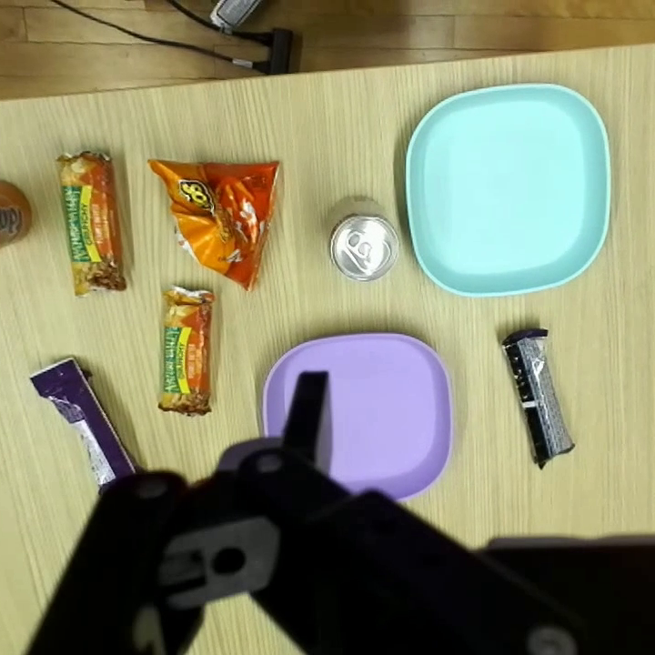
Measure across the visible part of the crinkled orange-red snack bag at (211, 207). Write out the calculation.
Real size ≈ 9.1 cm
Opposite edges: (210, 269), (213, 162)
Apparent size = √((213 − 210)² + (269 − 162)²) = 107 px
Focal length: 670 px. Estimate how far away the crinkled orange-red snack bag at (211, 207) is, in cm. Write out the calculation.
Distance from the camera = focal length × real size / apparent size = 670 × 9.1 / 107 = 57.0 cm
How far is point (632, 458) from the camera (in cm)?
73.4
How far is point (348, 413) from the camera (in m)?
0.679
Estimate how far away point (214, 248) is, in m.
0.572
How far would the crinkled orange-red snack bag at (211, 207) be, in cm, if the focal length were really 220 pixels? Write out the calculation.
Distance from the camera = focal length × real size / apparent size = 220 × 9.1 / 107 = 18.7 cm
